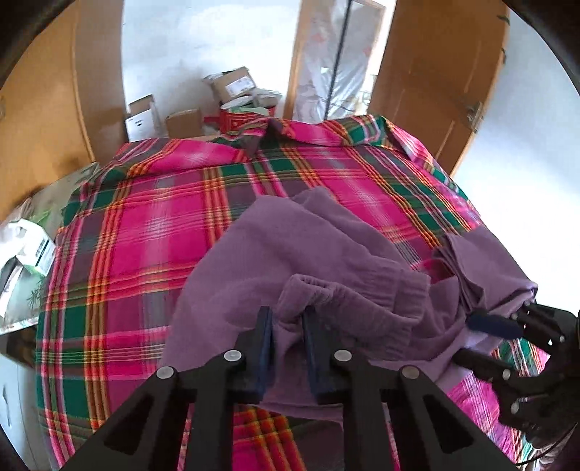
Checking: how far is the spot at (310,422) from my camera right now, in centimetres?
13.0 cm
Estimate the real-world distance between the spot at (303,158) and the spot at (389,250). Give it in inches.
9.3 in
